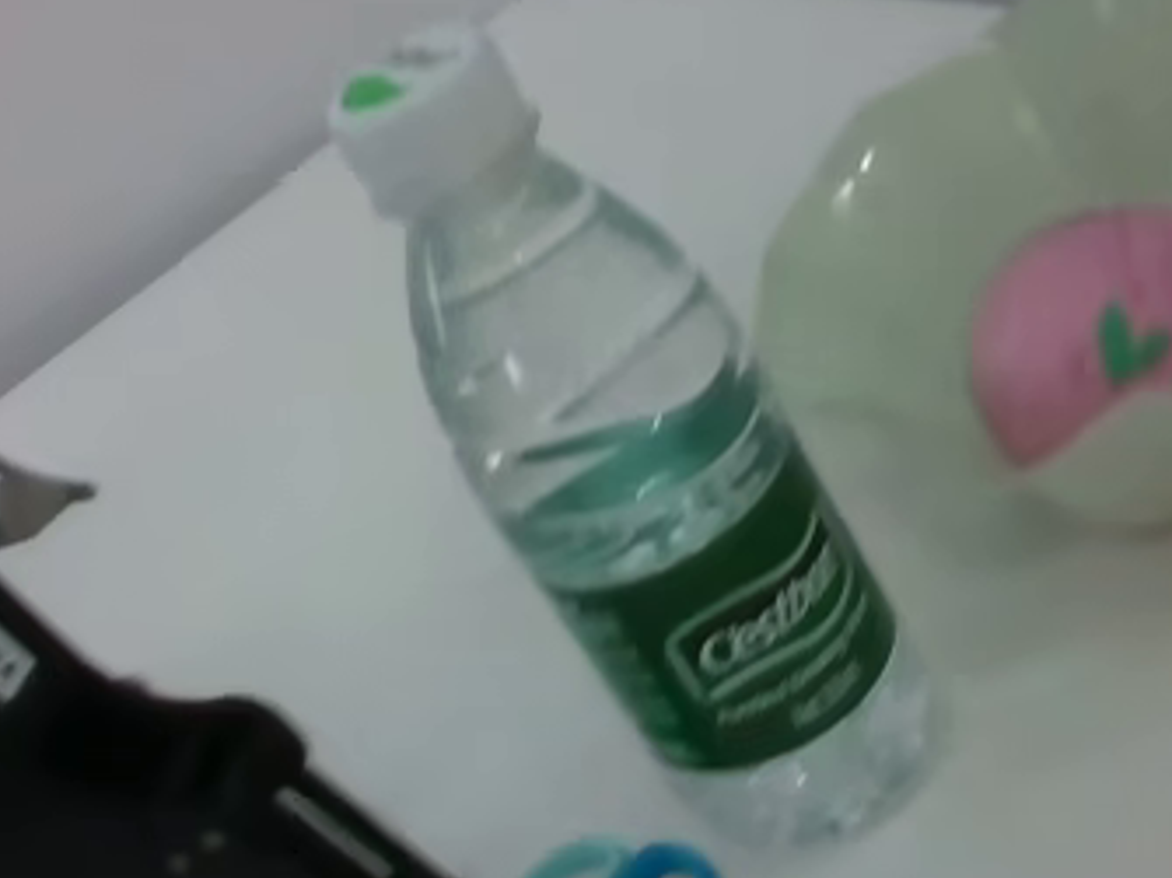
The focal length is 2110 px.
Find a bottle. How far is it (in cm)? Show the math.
Position in the image: (617, 432)
Edge pixels: (492, 509), (754, 368)
Size in pixels = sqrt((754 - 492)**2 + (509 - 368)**2) = 298 px
Physical size ~ 5.3 cm
Distance from the camera = focal length * physical size / size in pixels = 2110 * 5.3 / 298 = 37.5 cm
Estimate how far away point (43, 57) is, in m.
0.826
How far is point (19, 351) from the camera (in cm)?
85.8
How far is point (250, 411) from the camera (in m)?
0.721
